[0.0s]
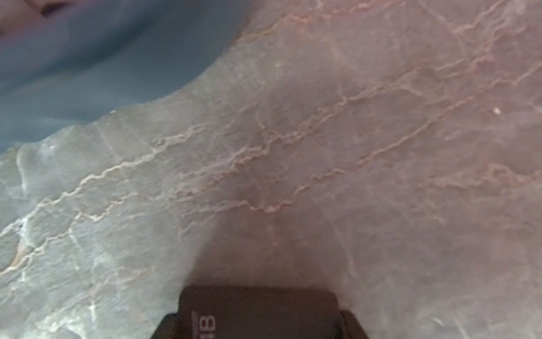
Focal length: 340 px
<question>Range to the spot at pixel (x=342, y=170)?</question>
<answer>10.3 cm</answer>
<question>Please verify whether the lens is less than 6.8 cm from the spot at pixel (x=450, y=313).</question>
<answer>no</answer>
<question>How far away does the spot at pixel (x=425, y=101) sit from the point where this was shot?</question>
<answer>10.3 cm</answer>
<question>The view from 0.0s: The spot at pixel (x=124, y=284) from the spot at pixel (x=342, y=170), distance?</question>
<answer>7.3 cm</answer>
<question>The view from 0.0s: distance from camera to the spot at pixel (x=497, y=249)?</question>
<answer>10.3 cm</answer>
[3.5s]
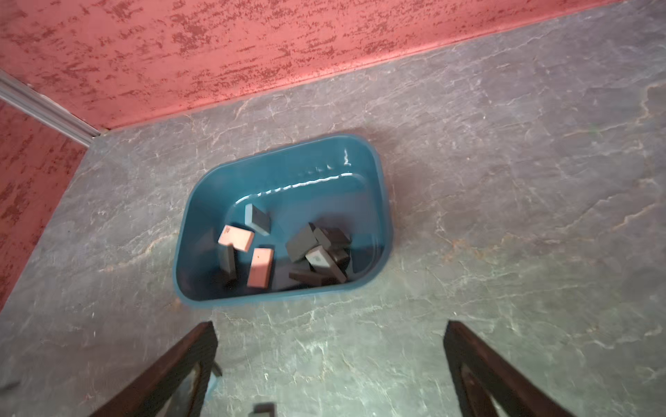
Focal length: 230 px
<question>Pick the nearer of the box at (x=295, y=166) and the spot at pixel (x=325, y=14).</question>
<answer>the box at (x=295, y=166)</answer>
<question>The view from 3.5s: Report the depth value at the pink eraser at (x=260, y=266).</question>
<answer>29.1 cm</answer>
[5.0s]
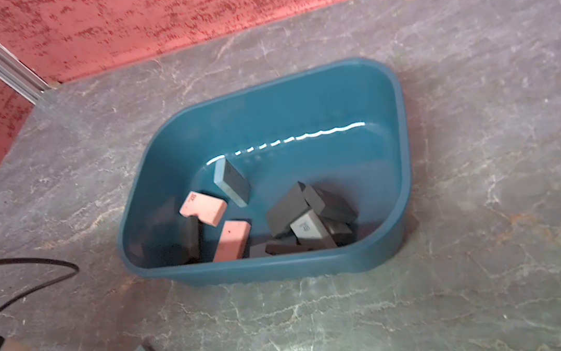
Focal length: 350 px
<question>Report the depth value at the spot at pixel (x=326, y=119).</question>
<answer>34.1 cm</answer>
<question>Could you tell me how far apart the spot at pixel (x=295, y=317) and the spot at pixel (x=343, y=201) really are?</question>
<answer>9.7 cm</answer>
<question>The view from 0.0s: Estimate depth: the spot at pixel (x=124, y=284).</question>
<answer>10.4 cm</answer>
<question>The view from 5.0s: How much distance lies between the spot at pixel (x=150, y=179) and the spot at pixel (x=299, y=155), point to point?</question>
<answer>14.5 cm</answer>
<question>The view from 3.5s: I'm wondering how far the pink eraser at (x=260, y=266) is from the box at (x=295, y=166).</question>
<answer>12.8 cm</answer>
